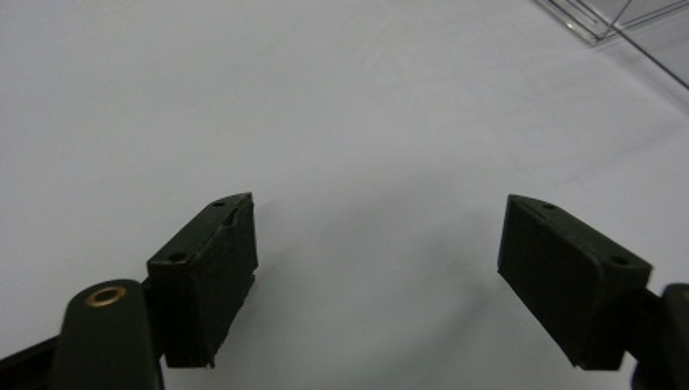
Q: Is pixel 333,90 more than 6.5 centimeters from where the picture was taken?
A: Yes
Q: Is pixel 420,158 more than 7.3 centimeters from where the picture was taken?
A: Yes
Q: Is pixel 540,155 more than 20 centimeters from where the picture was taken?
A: No
